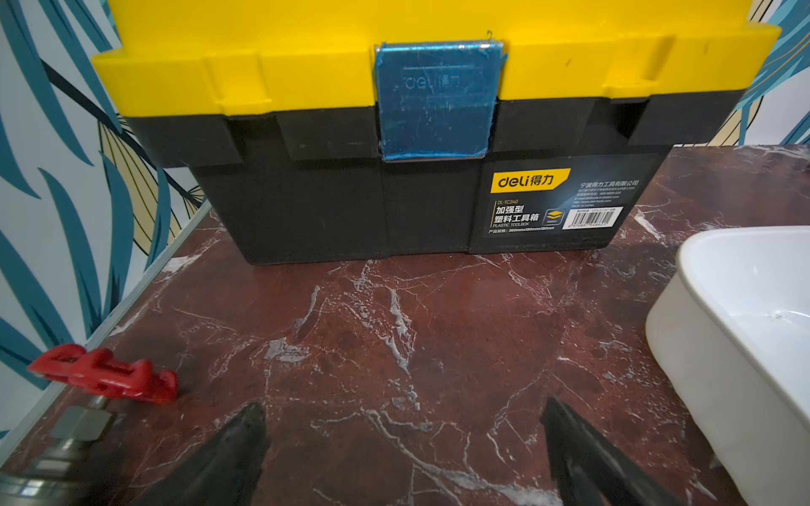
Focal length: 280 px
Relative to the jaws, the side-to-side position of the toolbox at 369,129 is 0.8 inches left.
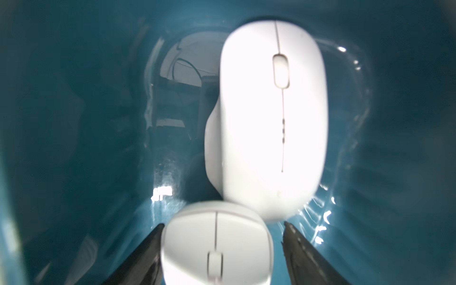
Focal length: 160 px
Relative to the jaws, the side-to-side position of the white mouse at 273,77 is 0.9 inches right.
